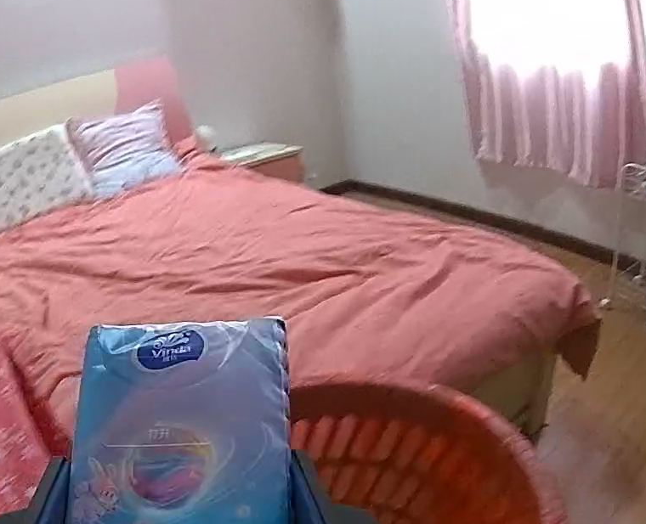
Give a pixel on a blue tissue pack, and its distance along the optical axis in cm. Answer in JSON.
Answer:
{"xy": [182, 453], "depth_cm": 9.9}

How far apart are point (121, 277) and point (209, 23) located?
1785 millimetres

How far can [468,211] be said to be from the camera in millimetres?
2727

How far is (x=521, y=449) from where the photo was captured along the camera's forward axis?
0.299 m

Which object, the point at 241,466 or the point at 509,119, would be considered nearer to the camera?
the point at 241,466

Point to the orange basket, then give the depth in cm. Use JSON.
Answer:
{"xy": [512, 463], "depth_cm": 30.0}

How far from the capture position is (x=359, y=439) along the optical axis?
1.279 feet

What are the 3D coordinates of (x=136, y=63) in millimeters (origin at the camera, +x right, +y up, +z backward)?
(-821, 967, -2244)

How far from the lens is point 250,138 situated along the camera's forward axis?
9.173 feet

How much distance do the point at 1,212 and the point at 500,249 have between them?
173.9 centimetres

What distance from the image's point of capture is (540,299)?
1.014 meters

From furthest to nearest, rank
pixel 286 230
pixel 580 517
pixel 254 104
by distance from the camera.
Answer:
1. pixel 254 104
2. pixel 286 230
3. pixel 580 517

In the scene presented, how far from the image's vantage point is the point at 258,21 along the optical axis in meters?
2.679

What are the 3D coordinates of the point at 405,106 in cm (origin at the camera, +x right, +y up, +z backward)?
(48.6, 86.1, -282.0)

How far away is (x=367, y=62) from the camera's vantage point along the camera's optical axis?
289.3 centimetres

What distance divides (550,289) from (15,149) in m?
1.950

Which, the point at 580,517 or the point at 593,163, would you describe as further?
the point at 593,163

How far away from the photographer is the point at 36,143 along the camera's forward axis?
1889 mm

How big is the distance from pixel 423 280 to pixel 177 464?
3.200 ft
